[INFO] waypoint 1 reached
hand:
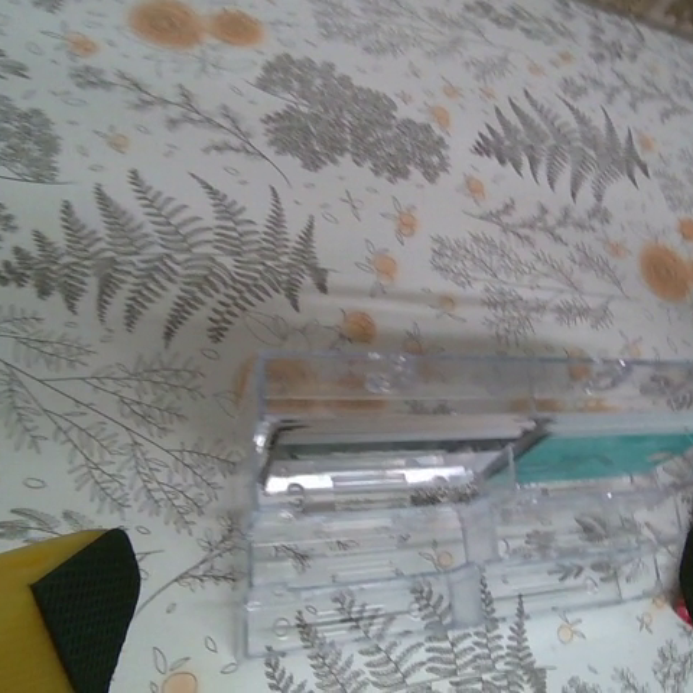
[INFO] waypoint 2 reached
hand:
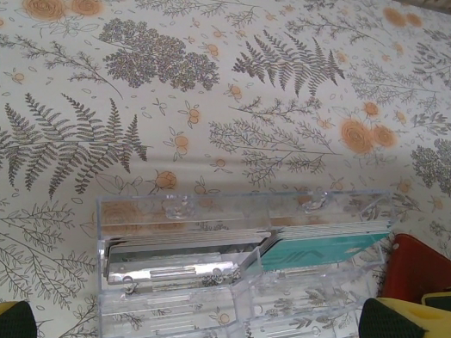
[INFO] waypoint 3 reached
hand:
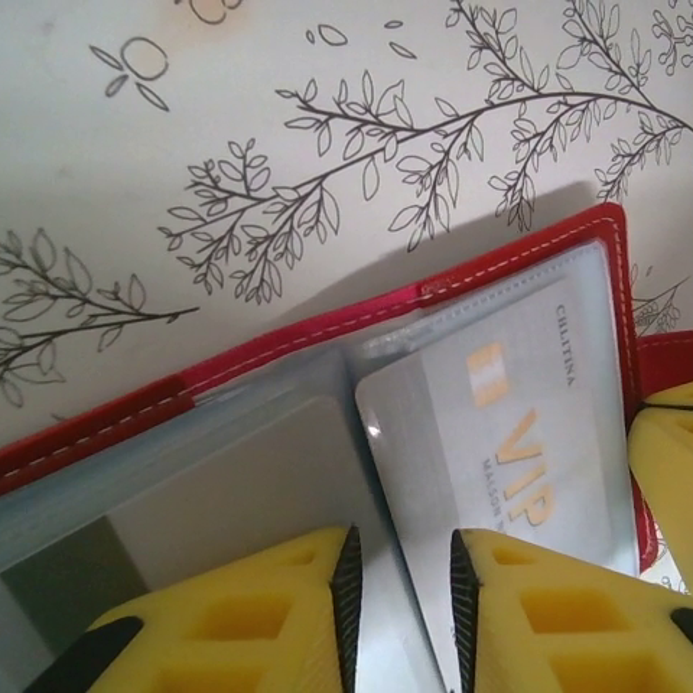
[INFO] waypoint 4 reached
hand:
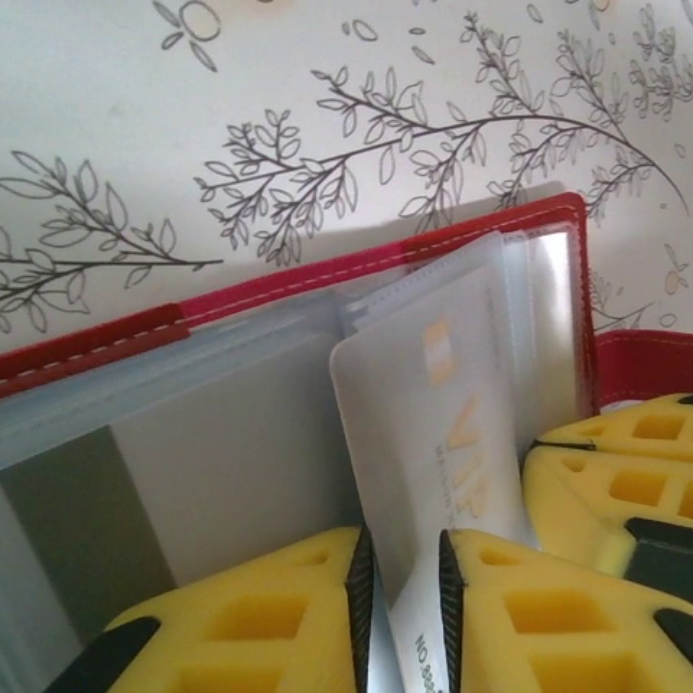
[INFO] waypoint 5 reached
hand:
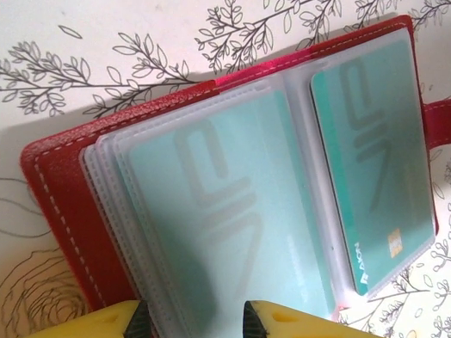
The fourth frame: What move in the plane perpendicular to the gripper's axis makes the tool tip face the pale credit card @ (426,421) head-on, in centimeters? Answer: right by 0.3 / up by 1.7
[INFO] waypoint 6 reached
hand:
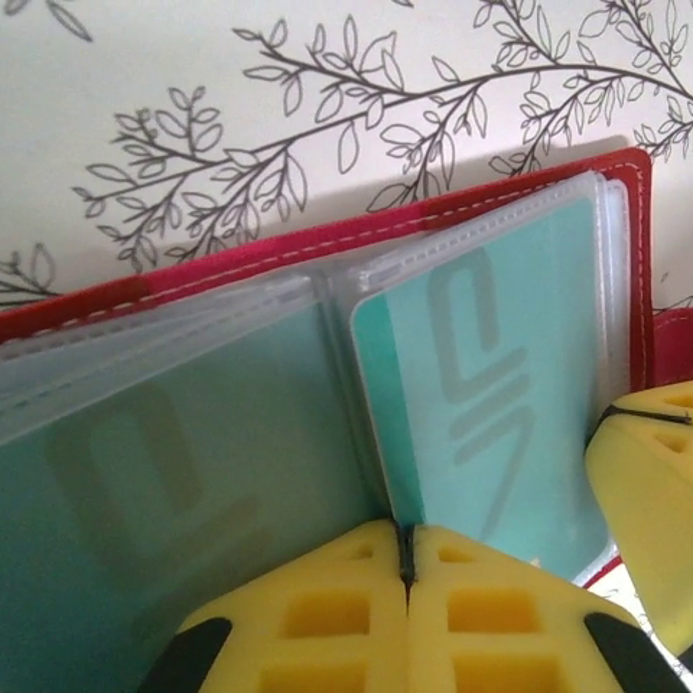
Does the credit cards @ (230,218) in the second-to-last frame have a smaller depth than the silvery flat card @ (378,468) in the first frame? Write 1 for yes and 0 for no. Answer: 1
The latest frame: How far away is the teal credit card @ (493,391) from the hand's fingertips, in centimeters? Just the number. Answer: 3.1
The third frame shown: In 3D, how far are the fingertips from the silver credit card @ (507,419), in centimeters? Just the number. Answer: 3.2
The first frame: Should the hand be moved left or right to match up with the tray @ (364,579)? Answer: left
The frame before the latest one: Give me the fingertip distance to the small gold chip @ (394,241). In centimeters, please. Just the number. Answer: 9.3
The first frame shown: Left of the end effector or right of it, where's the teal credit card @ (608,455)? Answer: right
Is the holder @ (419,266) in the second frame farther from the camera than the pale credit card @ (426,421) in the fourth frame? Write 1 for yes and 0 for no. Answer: 1
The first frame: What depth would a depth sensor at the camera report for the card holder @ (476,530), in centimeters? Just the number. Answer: 28.4
